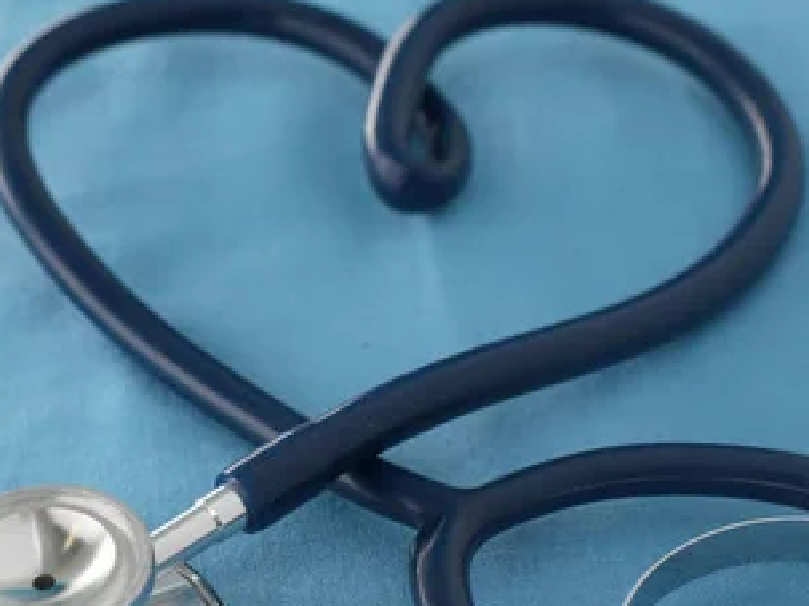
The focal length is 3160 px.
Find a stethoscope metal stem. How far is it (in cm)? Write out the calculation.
Location: (198, 527)
Edges: (153, 559), (241, 500)
Size in the image = sqrt((241 - 153)**2 + (559 - 500)**2) = 106 px
Real size ~ 1.4 cm
Distance from the camera = focal length * real size / size in the image = 3160 * 1.4 / 106 = 41.7 cm
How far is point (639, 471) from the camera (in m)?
0.42
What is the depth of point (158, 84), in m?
0.52
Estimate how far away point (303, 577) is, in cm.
43.3
